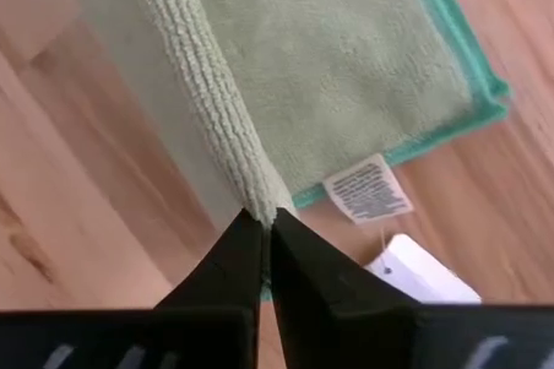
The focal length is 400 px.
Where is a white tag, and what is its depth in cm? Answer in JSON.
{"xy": [364, 191], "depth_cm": 16.7}
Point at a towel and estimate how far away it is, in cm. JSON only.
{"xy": [335, 72], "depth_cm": 16.2}
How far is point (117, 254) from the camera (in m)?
0.190
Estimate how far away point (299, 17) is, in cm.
16.0
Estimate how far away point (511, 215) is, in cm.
16.2
